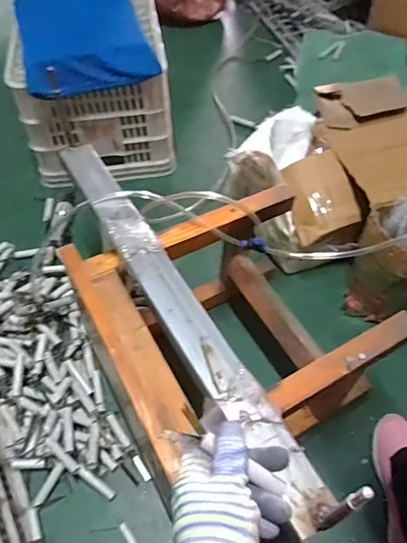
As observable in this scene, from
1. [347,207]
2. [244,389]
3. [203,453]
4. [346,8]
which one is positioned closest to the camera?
[203,453]

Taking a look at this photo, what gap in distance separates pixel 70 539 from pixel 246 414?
1.338ft

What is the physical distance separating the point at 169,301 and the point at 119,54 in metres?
0.658

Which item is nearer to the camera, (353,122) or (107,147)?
(353,122)

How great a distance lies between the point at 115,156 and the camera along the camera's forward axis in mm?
1181

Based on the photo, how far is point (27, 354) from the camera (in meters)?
0.878

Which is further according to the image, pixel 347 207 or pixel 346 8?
pixel 346 8

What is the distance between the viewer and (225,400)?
0.543 m

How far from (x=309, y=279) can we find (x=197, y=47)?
111.3cm

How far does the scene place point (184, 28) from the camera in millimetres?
1699

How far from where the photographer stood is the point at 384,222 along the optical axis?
0.864 m

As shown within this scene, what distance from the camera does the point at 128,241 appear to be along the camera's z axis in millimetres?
694

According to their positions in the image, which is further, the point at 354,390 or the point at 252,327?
the point at 252,327

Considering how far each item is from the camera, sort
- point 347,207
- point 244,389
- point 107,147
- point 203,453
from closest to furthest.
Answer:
point 203,453
point 244,389
point 347,207
point 107,147

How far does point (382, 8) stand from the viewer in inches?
56.41

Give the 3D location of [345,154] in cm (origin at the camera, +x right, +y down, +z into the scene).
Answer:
(30.6, -25.2, 99.2)

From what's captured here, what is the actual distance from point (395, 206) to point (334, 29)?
1.020m

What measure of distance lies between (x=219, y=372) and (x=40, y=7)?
105.6 centimetres

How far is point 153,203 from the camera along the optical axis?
775mm

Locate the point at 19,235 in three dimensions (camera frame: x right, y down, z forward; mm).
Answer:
(-477, -91, 1222)

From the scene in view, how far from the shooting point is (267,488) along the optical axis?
1.183 feet

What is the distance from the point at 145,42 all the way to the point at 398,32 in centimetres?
83.2

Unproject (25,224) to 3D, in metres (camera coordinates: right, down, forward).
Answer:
(-0.465, -0.123, 1.232)
